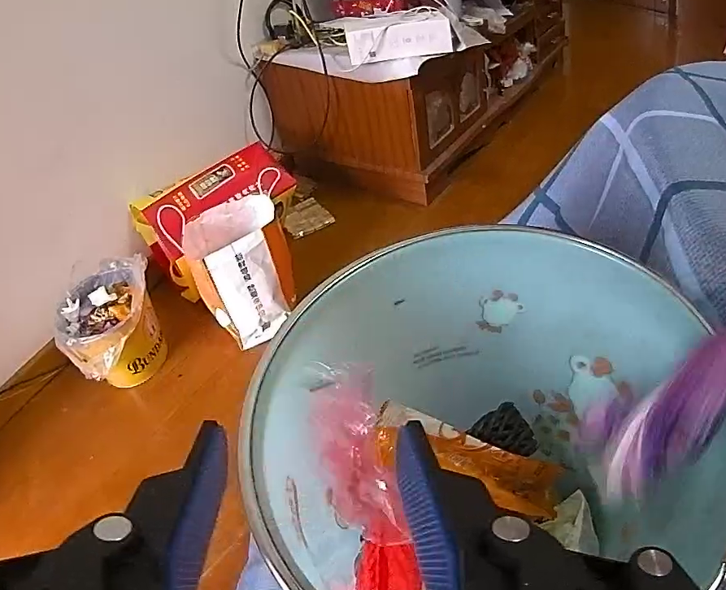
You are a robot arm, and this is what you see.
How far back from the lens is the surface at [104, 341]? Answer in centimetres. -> 88.1 cm
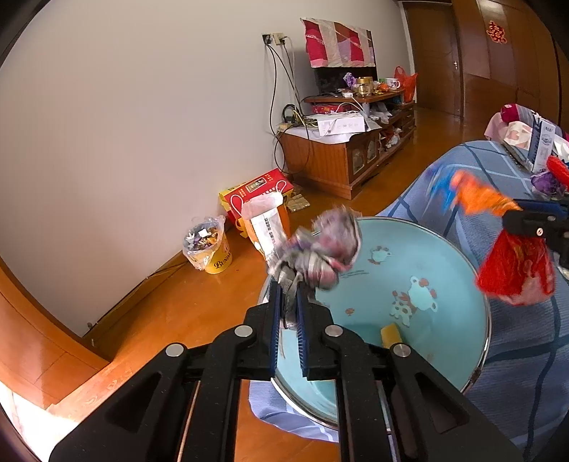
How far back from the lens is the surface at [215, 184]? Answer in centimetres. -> 117.4 cm
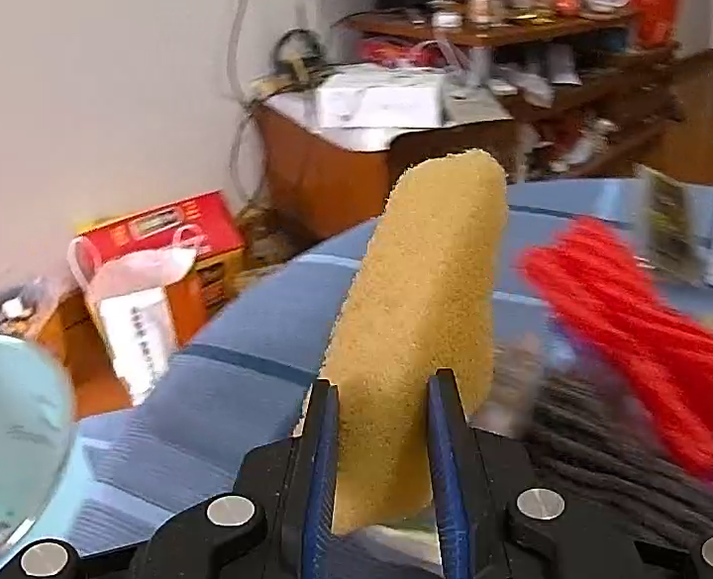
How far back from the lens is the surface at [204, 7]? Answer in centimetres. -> 131.4 cm
